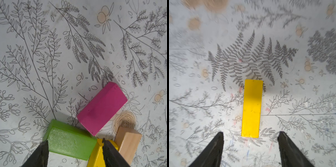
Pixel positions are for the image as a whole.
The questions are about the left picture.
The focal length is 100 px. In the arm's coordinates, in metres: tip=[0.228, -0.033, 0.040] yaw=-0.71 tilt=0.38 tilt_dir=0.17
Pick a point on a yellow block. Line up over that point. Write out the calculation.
Yellow block: pixel (95, 160)
Where the gripper would land: (69, 133)
Gap right in the picture ≈ 0.036 m
Gap up in the picture ≈ -0.046 m
Picture right, in the arm's axes = (cos(yaw), sin(yaw)) = (cos(-0.71), sin(-0.71)) = (0.758, -0.652)
Picture up, in the arm's axes = (-sin(yaw), cos(yaw)) = (0.652, 0.758)
Move = gap right × picture right + gap up × picture up = 0.036 × (0.758, -0.652) + (-0.046) × (0.652, 0.758) = (-0.003, -0.058) m
Goal = tip + move = (0.228, -0.033) + (-0.003, -0.058) = (0.225, -0.091) m
Length of the move = √((-0.003)² + (-0.058)²) = 0.058 m
Lined up already (within 0.02 m)? 0.058 ≥ 0.02, so no
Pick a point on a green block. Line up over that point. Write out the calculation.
Green block: pixel (68, 143)
Where the gripper would land: (69, 133)
Gap right in the picture ≈ 0.000 m
Gap up in the picture ≈ -0.013 m
Picture right, in the arm's axes = (cos(yaw), sin(yaw)) = (cos(-0.71), sin(-0.71)) = (0.758, -0.652)
Picture up, in the arm's axes = (-sin(yaw), cos(yaw)) = (0.652, 0.758)
Move = gap right × picture right + gap up × picture up = 0.000 × (0.758, -0.652) + (-0.013) × (0.652, 0.758) = (-0.008, -0.010) m
Goal = tip + move = (0.228, -0.033) + (-0.008, -0.010) = (0.220, -0.043) m
Length of the move = √((-0.008)² + (-0.010)²) = 0.013 m
Lined up already (within 0.02 m)? 0.013 < 0.02, so yes
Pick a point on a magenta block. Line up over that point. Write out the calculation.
Magenta block: pixel (101, 108)
Where the gripper would land: (69, 133)
Gap right in the picture ≈ 0.040 m
Gap up in the picture ≈ 0.024 m
Picture right, in the arm's axes = (cos(yaw), sin(yaw)) = (cos(-0.71), sin(-0.71)) = (0.758, -0.652)
Picture up, in the arm's axes = (-sin(yaw), cos(yaw)) = (0.652, 0.758)
Move = gap right × picture right + gap up × picture up = 0.040 × (0.758, -0.652) + 0.024 × (0.652, 0.758) = (0.046, -0.008) m
Goal = tip + move = (0.228, -0.033) + (0.046, -0.008) = (0.274, -0.041) m
Length of the move = √(0.046² + (-0.008)²) = 0.047 m
Lined up already (within 0.02 m)? 0.047 ≥ 0.02, so no
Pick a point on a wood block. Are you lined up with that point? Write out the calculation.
Wood block: pixel (128, 142)
Where the gripper would land: (69, 133)
Gap right in the picture ≈ 0.084 m
Gap up in the picture ≈ -0.028 m
Picture right, in the arm's axes = (cos(yaw), sin(yaw)) = (cos(-0.71), sin(-0.71)) = (0.758, -0.652)
Picture up, in the arm's axes = (-sin(yaw), cos(yaw)) = (0.652, 0.758)
Move = gap right × picture right + gap up × picture up = 0.084 × (0.758, -0.652) + (-0.028) × (0.652, 0.758) = (0.045, -0.076) m
Goal = tip + move = (0.228, -0.033) + (0.045, -0.076) = (0.273, -0.109) m
Length of the move = √(0.045² + (-0.076)²) = 0.088 m
Lined up (within 0.02 m)? 0.088 ≥ 0.02, so no
